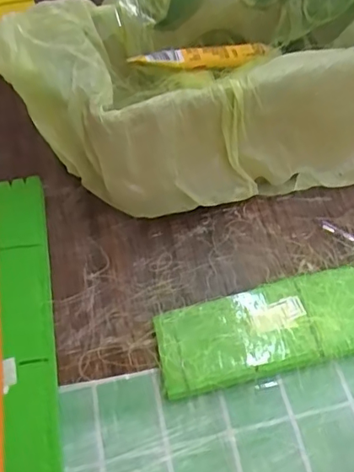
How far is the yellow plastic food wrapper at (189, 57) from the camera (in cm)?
40.8
